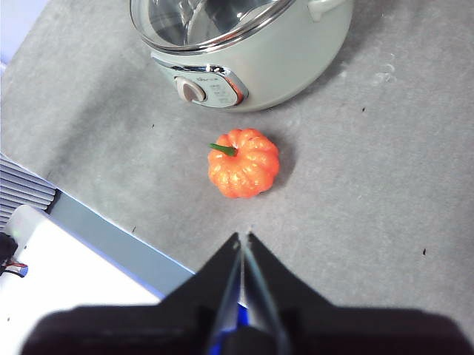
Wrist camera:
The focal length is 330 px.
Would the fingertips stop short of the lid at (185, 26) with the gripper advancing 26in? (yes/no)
no
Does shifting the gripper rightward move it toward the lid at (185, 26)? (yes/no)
no
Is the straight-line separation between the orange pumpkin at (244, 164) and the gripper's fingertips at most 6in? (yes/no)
no
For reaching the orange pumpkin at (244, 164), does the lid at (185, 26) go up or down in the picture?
down
